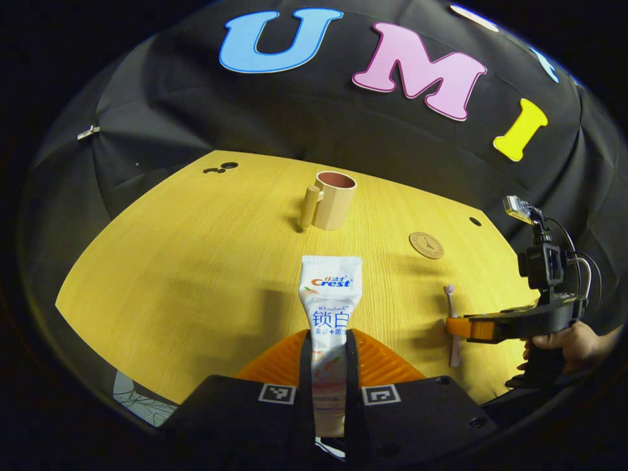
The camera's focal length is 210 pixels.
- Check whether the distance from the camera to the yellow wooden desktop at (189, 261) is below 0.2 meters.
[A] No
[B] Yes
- [A] No
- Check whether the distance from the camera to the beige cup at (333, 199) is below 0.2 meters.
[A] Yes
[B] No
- [B] No
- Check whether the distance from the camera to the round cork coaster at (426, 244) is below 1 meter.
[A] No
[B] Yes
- [B] Yes
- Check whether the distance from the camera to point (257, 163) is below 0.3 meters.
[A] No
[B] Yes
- [A] No
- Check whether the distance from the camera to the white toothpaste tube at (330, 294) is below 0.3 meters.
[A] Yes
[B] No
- [A] Yes
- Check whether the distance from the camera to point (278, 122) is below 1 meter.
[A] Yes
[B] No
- [A] Yes
